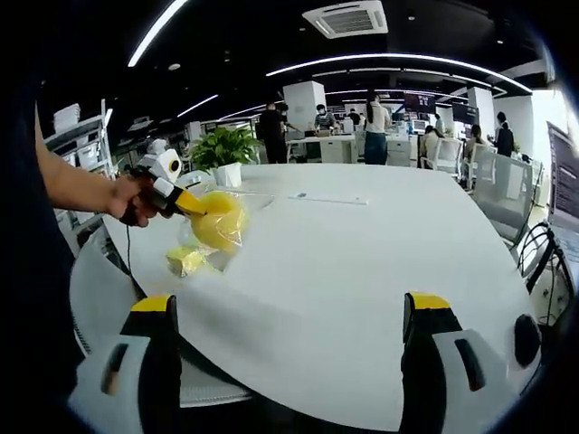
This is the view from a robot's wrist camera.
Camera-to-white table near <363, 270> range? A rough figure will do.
33 cm
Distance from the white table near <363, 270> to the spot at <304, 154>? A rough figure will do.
438 cm
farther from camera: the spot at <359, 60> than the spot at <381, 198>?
Yes
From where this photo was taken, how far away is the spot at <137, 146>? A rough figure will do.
428 cm
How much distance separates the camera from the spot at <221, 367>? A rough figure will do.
18 cm
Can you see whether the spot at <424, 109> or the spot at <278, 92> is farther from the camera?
The spot at <278, 92>
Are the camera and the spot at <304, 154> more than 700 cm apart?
No
